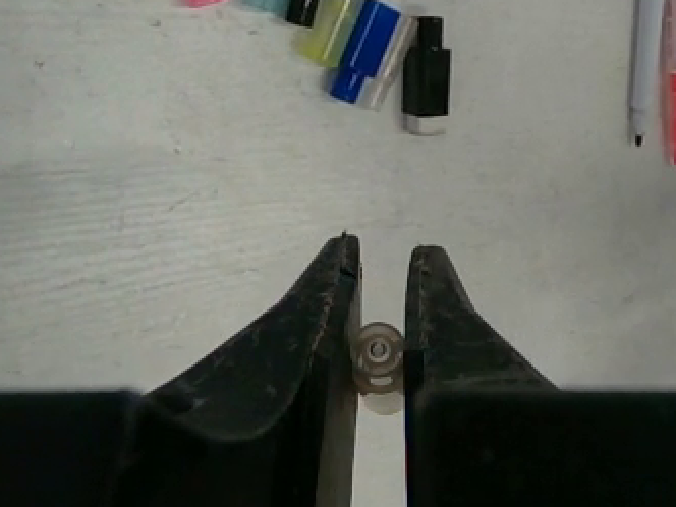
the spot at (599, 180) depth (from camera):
0.330 m
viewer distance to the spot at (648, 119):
0.327 m
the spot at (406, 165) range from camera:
0.283 m
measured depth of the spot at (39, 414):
0.036 m
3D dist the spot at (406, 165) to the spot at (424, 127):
0.017 m
